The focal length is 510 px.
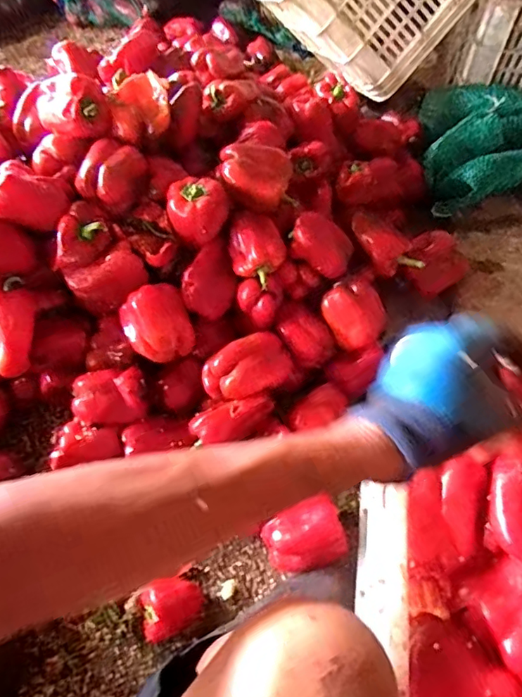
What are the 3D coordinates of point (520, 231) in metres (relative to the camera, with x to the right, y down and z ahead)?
(0.506, -0.231, 0.979)

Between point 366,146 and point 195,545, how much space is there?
888 mm

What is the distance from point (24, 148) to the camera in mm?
834

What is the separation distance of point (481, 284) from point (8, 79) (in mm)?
938

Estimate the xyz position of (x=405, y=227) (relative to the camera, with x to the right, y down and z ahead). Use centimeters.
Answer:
(28.1, -23.7, 97.8)

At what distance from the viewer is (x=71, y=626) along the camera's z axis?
73.8 cm

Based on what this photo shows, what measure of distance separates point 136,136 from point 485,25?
694mm

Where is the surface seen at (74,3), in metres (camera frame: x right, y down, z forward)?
(-0.515, -0.952, 1.324)

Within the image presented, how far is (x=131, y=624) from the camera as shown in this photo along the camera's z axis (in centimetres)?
73.9

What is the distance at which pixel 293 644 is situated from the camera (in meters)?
0.269

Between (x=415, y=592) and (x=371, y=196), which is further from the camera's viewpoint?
(x=371, y=196)

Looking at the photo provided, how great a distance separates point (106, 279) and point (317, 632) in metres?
0.619

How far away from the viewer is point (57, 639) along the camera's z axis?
73.1cm

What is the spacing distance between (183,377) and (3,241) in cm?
34.5

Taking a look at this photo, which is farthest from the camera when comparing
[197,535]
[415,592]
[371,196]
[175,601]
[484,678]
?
[371,196]

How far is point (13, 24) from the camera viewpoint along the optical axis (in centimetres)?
129.6

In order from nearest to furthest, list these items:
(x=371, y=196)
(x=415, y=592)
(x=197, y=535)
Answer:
(x=197, y=535) → (x=415, y=592) → (x=371, y=196)

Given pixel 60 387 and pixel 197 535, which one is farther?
pixel 60 387

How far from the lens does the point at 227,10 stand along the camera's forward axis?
127.3 centimetres

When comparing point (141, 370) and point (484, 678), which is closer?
point (484, 678)

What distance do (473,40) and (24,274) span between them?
94.5 cm

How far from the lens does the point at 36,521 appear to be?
10.99 inches

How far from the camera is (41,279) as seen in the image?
79.7 centimetres
